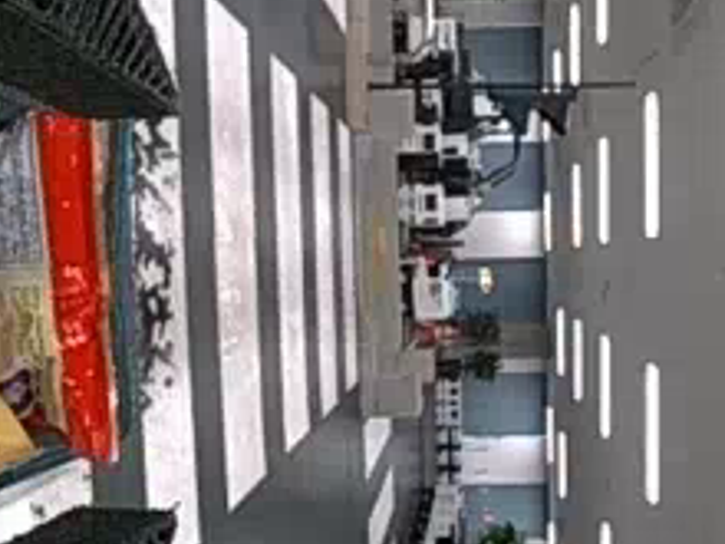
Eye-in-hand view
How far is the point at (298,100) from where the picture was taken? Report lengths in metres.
4.58

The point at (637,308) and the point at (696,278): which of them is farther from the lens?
point at (637,308)

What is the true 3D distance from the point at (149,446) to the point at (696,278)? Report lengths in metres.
3.98

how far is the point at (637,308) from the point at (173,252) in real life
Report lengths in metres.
5.29

